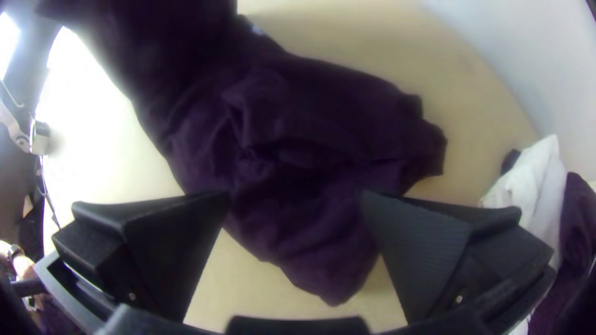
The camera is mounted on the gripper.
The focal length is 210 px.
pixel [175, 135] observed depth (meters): 0.171
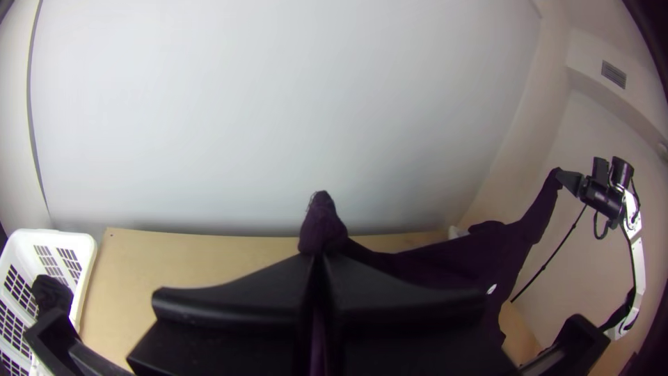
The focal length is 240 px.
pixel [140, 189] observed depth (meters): 0.517
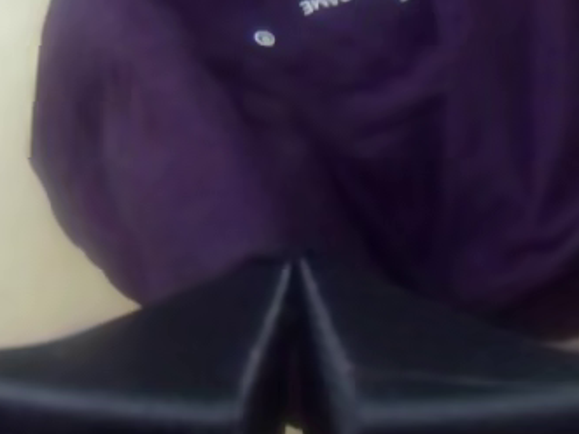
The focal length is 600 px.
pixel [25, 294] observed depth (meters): 0.263
